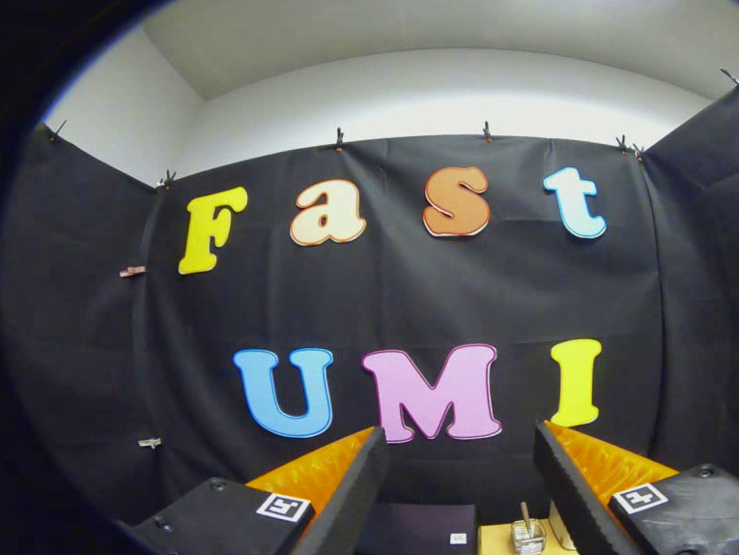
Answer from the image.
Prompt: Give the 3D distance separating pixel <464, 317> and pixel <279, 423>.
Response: 67.2 cm

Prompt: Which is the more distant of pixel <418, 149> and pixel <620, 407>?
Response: pixel <418, 149>

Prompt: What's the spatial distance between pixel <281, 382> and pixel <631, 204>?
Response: 131.1 cm

